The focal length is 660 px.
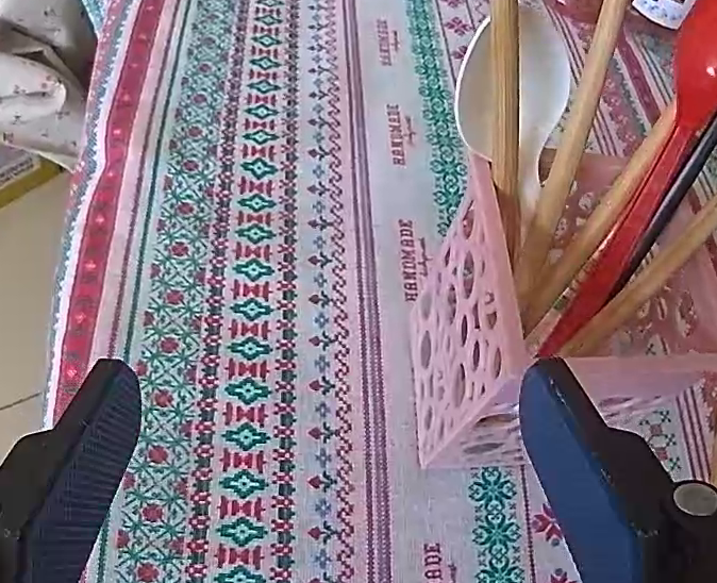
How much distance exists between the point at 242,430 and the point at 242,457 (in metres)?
0.011

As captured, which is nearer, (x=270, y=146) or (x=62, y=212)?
(x=270, y=146)

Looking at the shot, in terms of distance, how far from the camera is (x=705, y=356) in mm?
166

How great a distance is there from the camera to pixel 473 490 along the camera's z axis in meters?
0.239

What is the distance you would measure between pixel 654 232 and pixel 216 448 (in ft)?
0.552

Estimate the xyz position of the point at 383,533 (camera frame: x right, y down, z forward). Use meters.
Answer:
(0.009, 0.088, 0.225)

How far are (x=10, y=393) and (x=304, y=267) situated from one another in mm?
393

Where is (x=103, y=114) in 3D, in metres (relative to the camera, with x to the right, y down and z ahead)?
(-0.125, -0.084, 0.293)

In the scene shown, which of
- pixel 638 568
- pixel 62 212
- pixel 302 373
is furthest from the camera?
pixel 62 212

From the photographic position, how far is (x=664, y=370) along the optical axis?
0.164m

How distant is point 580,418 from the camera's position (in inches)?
3.89

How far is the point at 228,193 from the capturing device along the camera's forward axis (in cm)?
28.7

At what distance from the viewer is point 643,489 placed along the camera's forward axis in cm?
8.2

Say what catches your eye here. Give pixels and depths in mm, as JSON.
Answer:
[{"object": "pink holder", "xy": [466, 334], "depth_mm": 202}]

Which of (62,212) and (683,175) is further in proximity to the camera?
(62,212)

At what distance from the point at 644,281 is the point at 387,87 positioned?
20.0cm

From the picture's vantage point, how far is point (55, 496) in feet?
0.259

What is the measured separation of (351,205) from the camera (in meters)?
0.295
